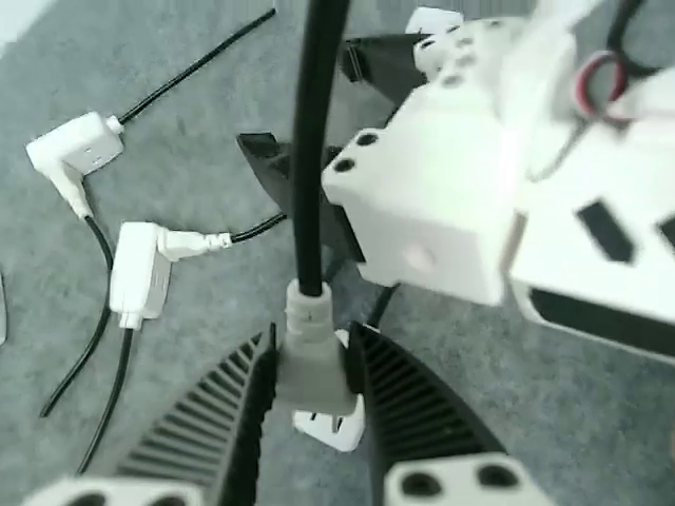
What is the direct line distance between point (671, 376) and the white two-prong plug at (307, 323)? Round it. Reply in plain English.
Going straight from point (671, 376) to the white two-prong plug at (307, 323) covers 17 cm.
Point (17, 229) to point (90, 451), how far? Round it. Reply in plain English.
Measured point to point, point (17, 229) and point (90, 451) are 14 cm apart.
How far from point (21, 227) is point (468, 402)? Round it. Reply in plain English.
Taking depth into account, point (468, 402) and point (21, 227) are 27 cm apart.
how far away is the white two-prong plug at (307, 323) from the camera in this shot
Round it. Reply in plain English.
In this image, the depth of the white two-prong plug at (307, 323) is roughly 12 cm.
